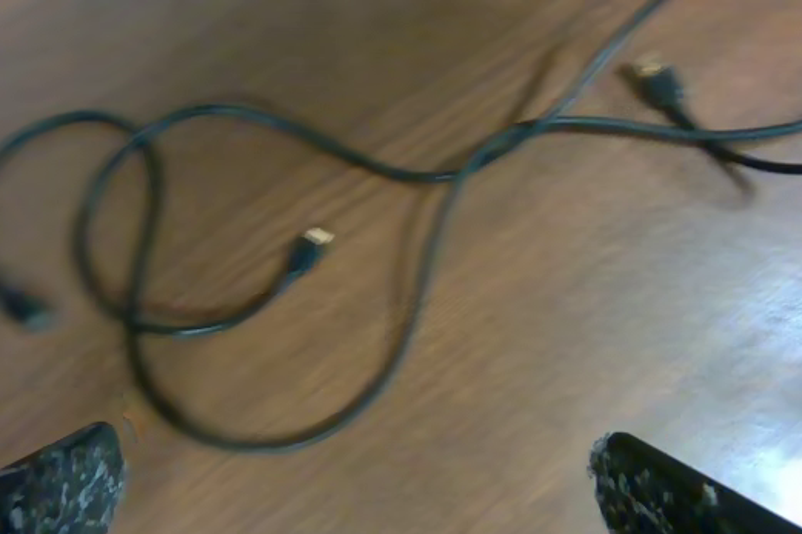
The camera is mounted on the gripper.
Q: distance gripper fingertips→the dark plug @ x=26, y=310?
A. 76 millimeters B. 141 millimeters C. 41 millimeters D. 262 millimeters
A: D.
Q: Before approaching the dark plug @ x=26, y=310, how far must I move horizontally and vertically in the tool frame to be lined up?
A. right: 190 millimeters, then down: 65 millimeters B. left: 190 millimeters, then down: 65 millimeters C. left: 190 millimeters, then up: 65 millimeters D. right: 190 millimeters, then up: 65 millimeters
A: B.
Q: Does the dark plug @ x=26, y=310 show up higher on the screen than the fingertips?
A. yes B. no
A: A.
